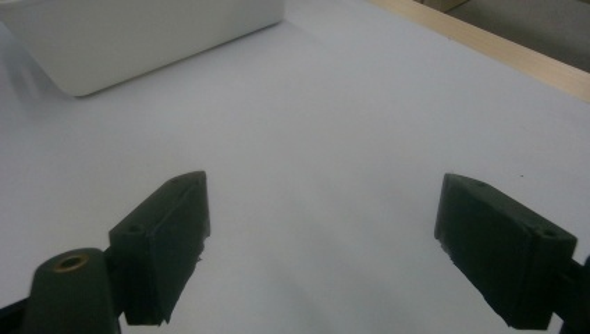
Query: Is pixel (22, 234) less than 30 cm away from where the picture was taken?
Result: yes
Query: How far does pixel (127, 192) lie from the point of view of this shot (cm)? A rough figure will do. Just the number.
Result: 23
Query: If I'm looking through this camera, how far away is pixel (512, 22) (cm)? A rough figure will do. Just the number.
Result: 172
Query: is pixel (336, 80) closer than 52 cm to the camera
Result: yes
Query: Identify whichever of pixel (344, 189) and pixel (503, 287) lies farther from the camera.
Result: pixel (344, 189)
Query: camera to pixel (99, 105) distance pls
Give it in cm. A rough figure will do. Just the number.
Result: 29
